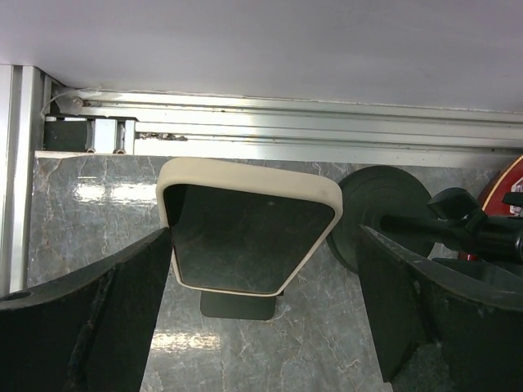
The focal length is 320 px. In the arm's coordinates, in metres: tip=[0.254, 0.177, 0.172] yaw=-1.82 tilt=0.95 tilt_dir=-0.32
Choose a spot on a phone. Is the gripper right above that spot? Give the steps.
Phone: pixel (245, 233)
Where the gripper would land: (261, 236)
Error right in the picture ≈ -0.008 m
Error up in the picture ≈ 0.002 m
Picture right, in the arm's axes = (cos(yaw), sin(yaw)) = (cos(-1.82), sin(-1.82)) = (-0.247, -0.969)
Picture up, in the arm's axes = (-sin(yaw), cos(yaw)) = (0.969, -0.247)
Move = error right * picture right + error up * picture up = -0.008 * (-0.247, -0.969) + 0.002 * (0.969, -0.247) = (0.004, 0.007) m
Target = tip + move = (0.254, 0.177) + (0.004, 0.007) = (0.258, 0.184) m
Length of the move = sqrt(0.004^2 + 0.007^2) = 0.008 m
Lined up (within 0.02 m)? 0.008 < 0.02, so yes
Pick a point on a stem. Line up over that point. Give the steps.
Stem: pixel (417, 228)
Where the gripper would land: (261, 236)
Error right in the picture ≈ 0.123 m
Error up in the picture ≈ 0.001 m
Picture right, in the arm's axes = (cos(yaw), sin(yaw)) = (cos(-1.82), sin(-1.82)) = (-0.247, -0.969)
Picture up, in the arm's axes = (-sin(yaw), cos(yaw)) = (0.969, -0.247)
Move = error right * picture right + error up * picture up = 0.123 * (-0.247, -0.969) + 0.001 * (0.969, -0.247) = (-0.029, -0.119) m
Target = tip + move = (0.254, 0.177) + (-0.029, -0.119) = (0.225, 0.058) m
Length of the move = sqrt((-0.029)^2 + (-0.119)^2) = 0.122 m
Lined up to begin with (within 0.02 m)? 0.122 >= 0.02, so no
